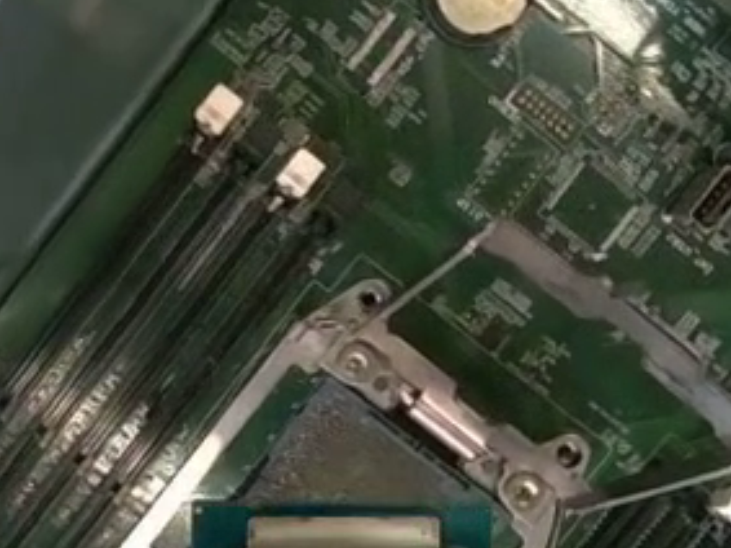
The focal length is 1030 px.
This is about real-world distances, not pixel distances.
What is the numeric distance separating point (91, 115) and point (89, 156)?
2.6cm

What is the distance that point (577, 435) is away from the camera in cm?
23.2

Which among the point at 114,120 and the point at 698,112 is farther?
the point at 698,112

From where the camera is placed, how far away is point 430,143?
8.87 inches

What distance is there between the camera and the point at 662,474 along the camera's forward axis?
0.233m

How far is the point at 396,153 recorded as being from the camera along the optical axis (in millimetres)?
225

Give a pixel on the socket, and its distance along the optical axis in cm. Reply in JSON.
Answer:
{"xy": [365, 443], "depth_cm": 22.5}

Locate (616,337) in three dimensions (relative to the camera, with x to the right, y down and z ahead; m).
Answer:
(0.055, 0.014, 0.232)

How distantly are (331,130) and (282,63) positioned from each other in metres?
0.018

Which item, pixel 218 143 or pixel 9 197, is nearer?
pixel 9 197

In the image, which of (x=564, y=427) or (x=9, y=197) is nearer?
(x=9, y=197)

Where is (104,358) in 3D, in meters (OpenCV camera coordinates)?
(-0.057, 0.018, 0.221)

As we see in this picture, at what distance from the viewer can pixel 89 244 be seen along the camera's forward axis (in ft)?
0.724

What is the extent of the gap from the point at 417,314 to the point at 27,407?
0.291 feet

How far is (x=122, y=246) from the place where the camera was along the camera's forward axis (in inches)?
8.63

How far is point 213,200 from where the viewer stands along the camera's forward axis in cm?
21.9

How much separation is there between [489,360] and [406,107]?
2.32 inches

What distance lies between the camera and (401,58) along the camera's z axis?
0.732ft
